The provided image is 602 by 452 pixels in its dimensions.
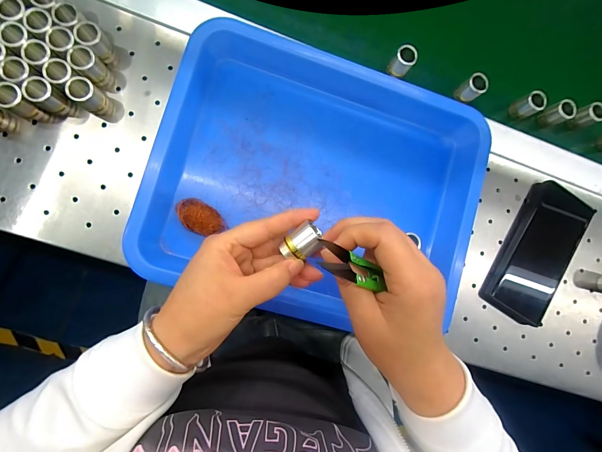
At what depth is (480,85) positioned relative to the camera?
1.078 feet

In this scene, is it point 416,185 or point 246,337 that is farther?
point 246,337

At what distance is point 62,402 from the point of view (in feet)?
0.618

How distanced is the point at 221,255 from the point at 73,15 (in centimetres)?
27.1

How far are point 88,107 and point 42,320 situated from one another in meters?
0.924

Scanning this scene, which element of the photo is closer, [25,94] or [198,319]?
[198,319]

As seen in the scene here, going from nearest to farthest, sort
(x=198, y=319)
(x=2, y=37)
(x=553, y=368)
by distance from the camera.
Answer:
1. (x=198, y=319)
2. (x=2, y=37)
3. (x=553, y=368)

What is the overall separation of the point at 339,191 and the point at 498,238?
205mm

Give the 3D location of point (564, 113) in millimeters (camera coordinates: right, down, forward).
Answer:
(316, -135, 348)

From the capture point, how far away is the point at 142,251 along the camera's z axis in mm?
266

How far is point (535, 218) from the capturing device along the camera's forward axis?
0.342m

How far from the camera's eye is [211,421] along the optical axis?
0.638ft

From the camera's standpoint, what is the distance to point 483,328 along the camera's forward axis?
338 mm

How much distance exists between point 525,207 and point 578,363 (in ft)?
0.657

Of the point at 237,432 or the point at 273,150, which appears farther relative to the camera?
the point at 273,150

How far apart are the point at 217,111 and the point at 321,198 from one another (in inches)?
5.47

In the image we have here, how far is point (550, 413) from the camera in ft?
3.983

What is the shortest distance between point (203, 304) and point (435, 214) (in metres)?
0.265

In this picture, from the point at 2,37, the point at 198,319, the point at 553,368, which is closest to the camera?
the point at 198,319

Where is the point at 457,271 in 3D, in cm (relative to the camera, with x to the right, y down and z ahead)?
(16.4, 4.7, 30.4)

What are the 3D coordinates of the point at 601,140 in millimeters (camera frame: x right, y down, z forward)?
(389, -110, 376)

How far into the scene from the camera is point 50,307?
881 mm

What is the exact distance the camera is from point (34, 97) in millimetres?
255
